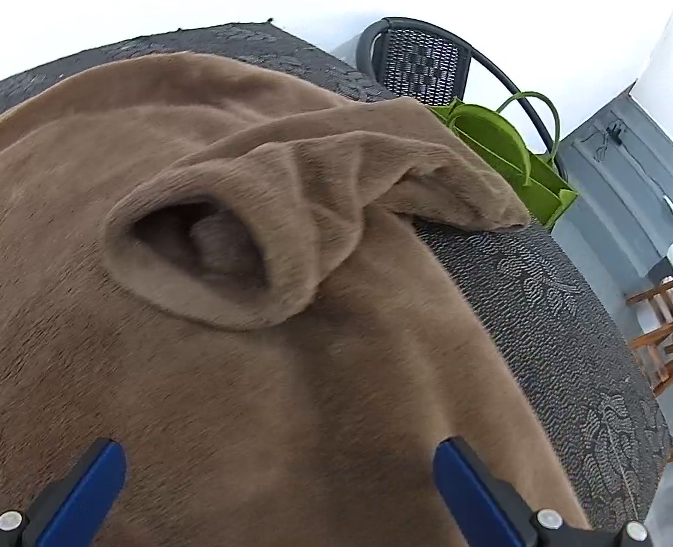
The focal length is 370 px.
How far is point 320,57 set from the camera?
0.445m

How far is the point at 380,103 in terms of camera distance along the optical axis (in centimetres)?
30.2

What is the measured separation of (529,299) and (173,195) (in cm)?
23.0

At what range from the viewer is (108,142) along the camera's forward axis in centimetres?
20.8

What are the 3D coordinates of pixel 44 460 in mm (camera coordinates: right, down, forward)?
(-109, 67, 93)

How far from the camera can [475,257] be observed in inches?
9.68

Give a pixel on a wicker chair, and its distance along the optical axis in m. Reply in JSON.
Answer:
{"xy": [424, 69], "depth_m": 0.716}

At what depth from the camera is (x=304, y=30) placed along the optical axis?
592 mm

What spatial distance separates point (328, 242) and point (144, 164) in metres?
0.134

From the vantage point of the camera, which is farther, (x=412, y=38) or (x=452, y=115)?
(x=412, y=38)

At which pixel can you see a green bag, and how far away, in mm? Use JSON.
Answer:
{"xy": [514, 159], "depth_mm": 494}

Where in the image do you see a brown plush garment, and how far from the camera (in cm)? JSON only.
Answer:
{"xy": [178, 297], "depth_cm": 14.8}

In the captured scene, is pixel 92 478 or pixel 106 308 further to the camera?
pixel 106 308

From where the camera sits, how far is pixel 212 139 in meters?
0.228

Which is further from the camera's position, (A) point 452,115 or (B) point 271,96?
(A) point 452,115

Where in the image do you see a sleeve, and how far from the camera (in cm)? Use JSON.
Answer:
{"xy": [346, 183], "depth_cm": 16.7}

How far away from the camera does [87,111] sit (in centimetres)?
23.2

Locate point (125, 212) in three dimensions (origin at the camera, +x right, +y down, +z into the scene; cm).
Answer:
(-8.9, -3.0, 13.9)

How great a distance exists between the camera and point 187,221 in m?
0.167

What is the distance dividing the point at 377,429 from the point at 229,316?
78 millimetres

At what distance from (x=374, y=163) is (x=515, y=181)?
466 mm
